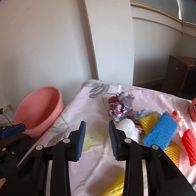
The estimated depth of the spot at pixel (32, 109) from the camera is 14.0in.
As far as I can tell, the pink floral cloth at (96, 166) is 6.2in from the camera.
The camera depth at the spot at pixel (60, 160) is 2.0in.
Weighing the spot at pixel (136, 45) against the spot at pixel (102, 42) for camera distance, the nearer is the spot at pixel (102, 42).
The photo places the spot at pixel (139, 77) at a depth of 39.1in.
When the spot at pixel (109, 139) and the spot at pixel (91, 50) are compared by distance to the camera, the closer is the spot at pixel (109, 139).
